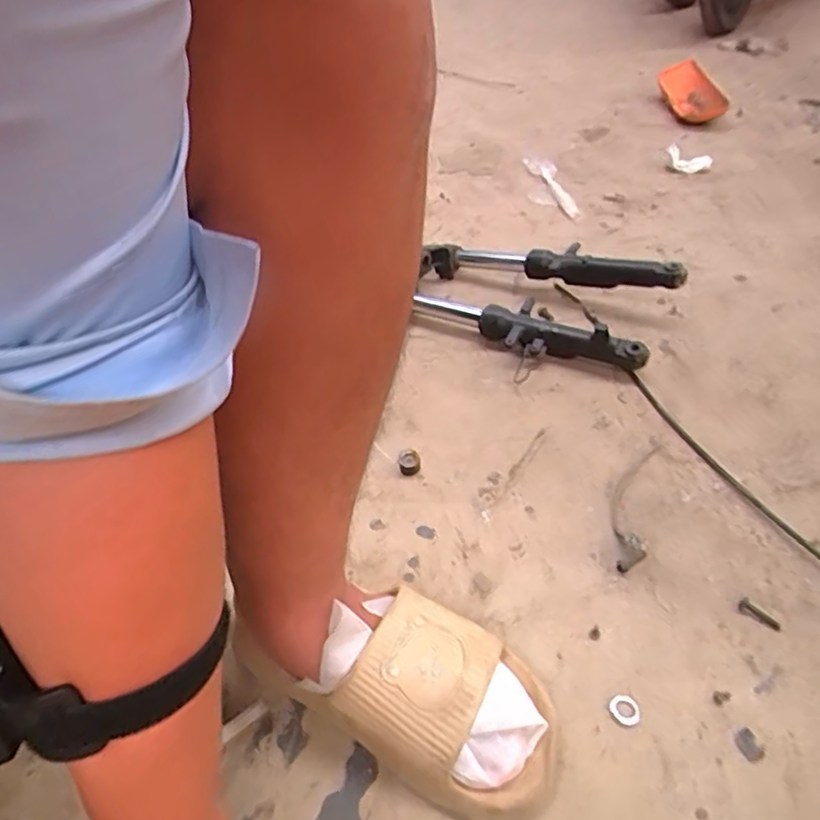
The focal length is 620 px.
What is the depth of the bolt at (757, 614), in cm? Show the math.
Edge pixels: (739, 601), (780, 631)
Actual span ~ 4.2 cm
Apparent span = sqrt((780 - 739)**2 + (631 - 601)**2) = 51 px
Distance = focal length * actual span / apparent span = 620 * 4.2 / 51 = 51.1 cm
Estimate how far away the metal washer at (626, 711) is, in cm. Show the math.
Edge pixels: (608, 711), (640, 711)
Actual span ~ 2.4 cm
Apparent span = 640 - 608 = 32 px
Distance = focal length * actual span / apparent span = 620 * 2.4 / 32 = 46.5 cm
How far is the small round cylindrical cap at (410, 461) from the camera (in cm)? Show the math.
Edge pixels: (409, 449), (409, 476)
Actual span ~ 3.0 cm
Apparent span = 476 - 449 = 27 px
Distance = focal length * actual span / apparent span = 620 * 3.0 / 27 = 68.9 cm
